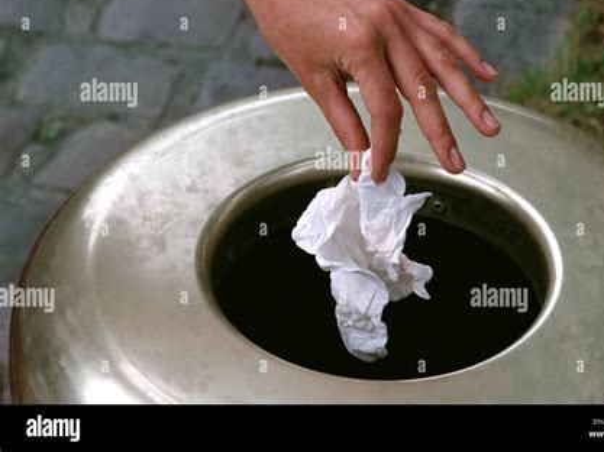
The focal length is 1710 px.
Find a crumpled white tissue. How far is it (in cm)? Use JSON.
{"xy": [364, 254], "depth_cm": 105.2}
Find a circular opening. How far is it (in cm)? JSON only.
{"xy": [441, 238], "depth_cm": 111.2}
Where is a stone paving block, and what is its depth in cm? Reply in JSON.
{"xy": [100, 65], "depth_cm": 193.7}
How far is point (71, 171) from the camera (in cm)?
180.9
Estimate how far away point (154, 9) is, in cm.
201.2
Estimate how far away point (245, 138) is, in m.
1.11
